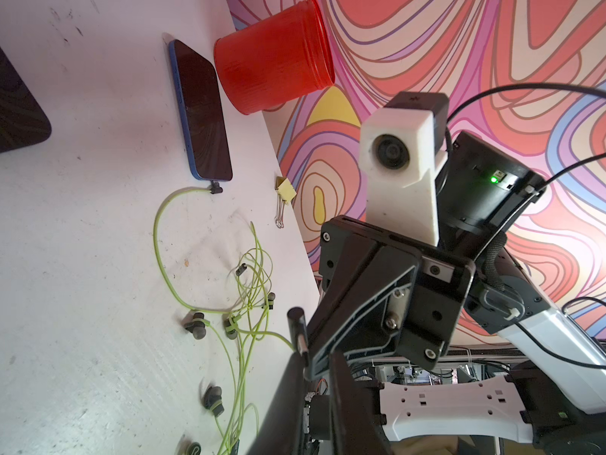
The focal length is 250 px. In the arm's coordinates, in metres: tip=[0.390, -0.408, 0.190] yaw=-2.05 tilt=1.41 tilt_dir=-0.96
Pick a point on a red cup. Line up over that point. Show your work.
Red cup: at (272, 59)
Going straight down, the gripper lands at: (24, 380)
Offset right in the picture ≈ 0.042 m
Offset up in the picture ≈ 0.358 m
Picture right, in the arm's axes = (cos(yaw), sin(yaw)) = (cos(-2.05), sin(-2.05)) = (-0.461, -0.887)
Picture up, in the arm's axes = (-sin(yaw), cos(yaw)) = (0.887, -0.461)
Move = offset right × picture right + offset up × picture up = 0.042 × (-0.461, -0.887) + 0.358 × (0.887, -0.461) = (0.298, -0.202) m
Target = tip + move = (0.390, -0.408) + (0.298, -0.202) = (0.688, -0.610) m
Length of the move = √(0.298² + (-0.202)²) = 0.360 m
Already lined up (within 0.02 m)? 0.360 ≥ 0.02, so no
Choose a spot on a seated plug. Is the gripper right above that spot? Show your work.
Seated plug: at (215, 187)
Going straight down, the gripper lands at: (24, 380)
Offset right in the picture ≈ 0.085 m
Offset up in the picture ≈ 0.199 m
Picture right, in the arm's axes = (cos(yaw), sin(yaw)) = (cos(-2.05), sin(-2.05)) = (-0.461, -0.887)
Picture up, in the arm's axes = (-sin(yaw), cos(yaw)) = (0.887, -0.461)
Move = offset right × picture right + offset up × picture up = 0.085 × (-0.461, -0.887) + 0.199 × (0.887, -0.461) = (0.137, -0.167) m
Target = tip + move = (0.390, -0.408) + (0.137, -0.167) = (0.527, -0.575) m
Length of the move = √(0.137² + (-0.167)²) = 0.216 m
Lined up (within 0.02 m)? 0.216 ≥ 0.02, so no
